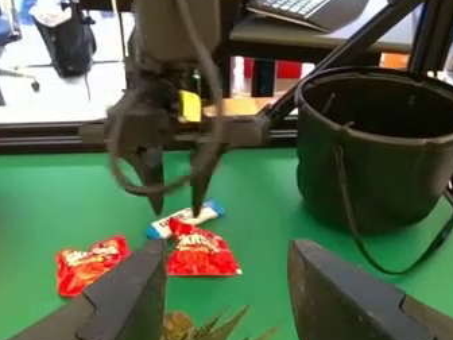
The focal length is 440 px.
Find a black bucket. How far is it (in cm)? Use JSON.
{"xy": [388, 122], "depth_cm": 52.7}
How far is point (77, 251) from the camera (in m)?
0.454
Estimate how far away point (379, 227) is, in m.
0.453
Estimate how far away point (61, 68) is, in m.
3.109
